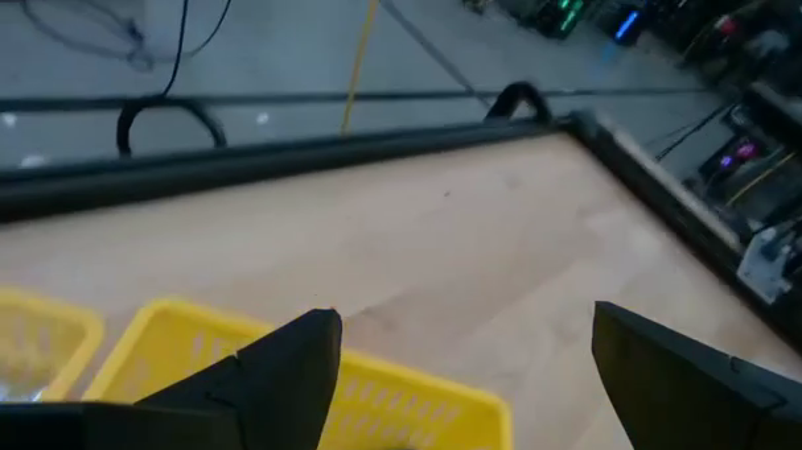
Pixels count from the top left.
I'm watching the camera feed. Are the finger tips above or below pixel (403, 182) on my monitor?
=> below
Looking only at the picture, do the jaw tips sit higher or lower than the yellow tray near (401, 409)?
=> higher
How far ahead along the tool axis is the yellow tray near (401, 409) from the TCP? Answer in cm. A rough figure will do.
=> 6 centimeters
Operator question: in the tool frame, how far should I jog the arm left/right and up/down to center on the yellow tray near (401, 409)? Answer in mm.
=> 22 millimeters left; 82 millimeters down
